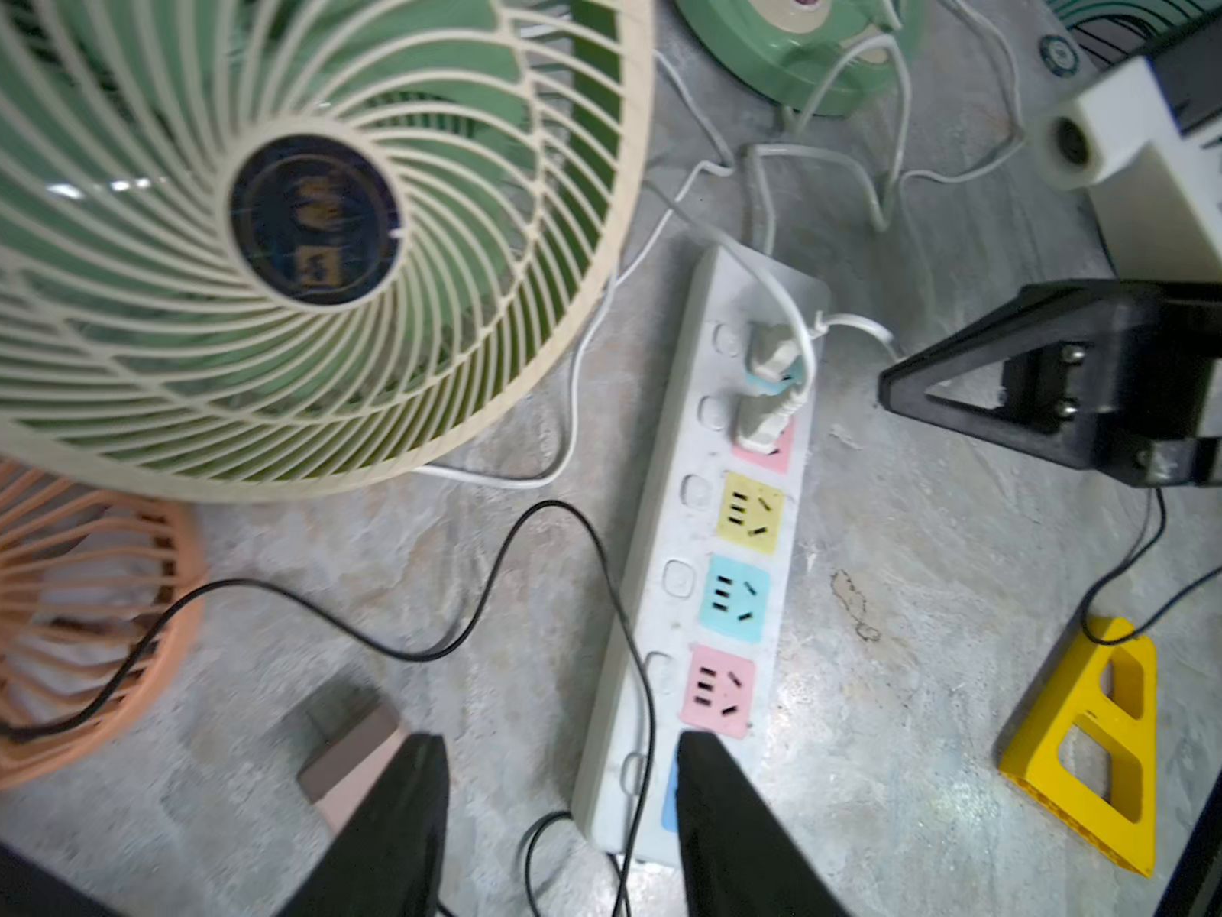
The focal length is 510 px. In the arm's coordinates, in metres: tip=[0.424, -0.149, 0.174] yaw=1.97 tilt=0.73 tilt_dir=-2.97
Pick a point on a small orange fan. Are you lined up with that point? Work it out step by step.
Small orange fan: at (7, 571)
Spot straight below the gripper: (498, 658)
Offset right in the picture ≈ -0.164 m
Offset up in the picture ≈ 0.036 m
Picture right, in the arm's axes = (cos(yaw), sin(yaw)) = (cos(1.97), sin(1.97)) = (-0.389, 0.921)
Picture up, in the arm's axes = (-sin(yaw), cos(yaw)) = (-0.921, -0.389)
Move = offset right × picture right + offset up × picture up = -0.164 × (-0.389, 0.921) + 0.036 × (-0.921, -0.389) = (0.031, -0.165) m
New position = tip + move = (0.424, -0.149) + (0.031, -0.165) = (0.455, -0.314) m
Distance to move = √(0.031² + (-0.165)²) = 0.168 m
Lined up (within 0.02 m)? 0.168 ≥ 0.02, so no
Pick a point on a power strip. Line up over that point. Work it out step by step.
Power strip: at (704, 581)
Spot straight below the gripper: (498, 658)
Offset right in the picture ≈ 0.098 m
Offset up in the picture ≈ 0.034 m
Picture right, in the arm's axes = (cos(yaw), sin(yaw)) = (cos(1.97), sin(1.97)) = (-0.389, 0.921)
Picture up, in the arm's axes = (-sin(yaw), cos(yaw)) = (-0.921, -0.389)
Move = offset right × picture right + offset up × picture up = 0.098 × (-0.389, 0.921) + 0.034 × (-0.921, -0.389) = (-0.069, 0.077) m
New position = tip + move = (0.424, -0.149) + (-0.069, 0.077) = (0.355, -0.072) m
Distance to move = √((-0.069)² + 0.077²) = 0.103 m
Lined up before moving (within 0.02 m)? 0.103 ≥ 0.02, so no
